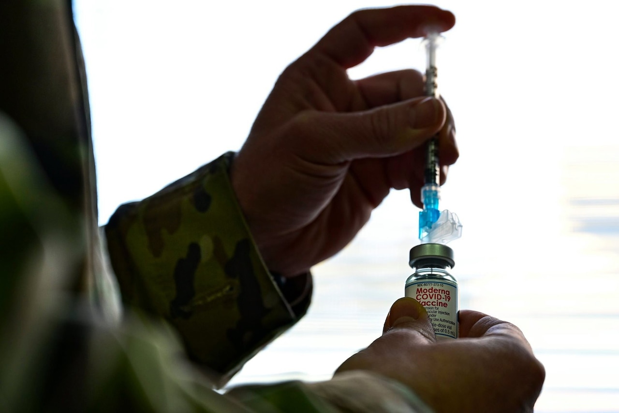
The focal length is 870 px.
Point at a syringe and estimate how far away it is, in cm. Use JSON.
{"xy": [430, 147], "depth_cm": 52.5}
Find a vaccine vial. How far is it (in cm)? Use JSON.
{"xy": [435, 287], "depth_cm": 39.3}
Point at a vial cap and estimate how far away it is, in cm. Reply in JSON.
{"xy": [432, 254], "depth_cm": 40.8}
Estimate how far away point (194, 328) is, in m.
0.514
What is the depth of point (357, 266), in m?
0.629
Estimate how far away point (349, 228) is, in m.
0.591
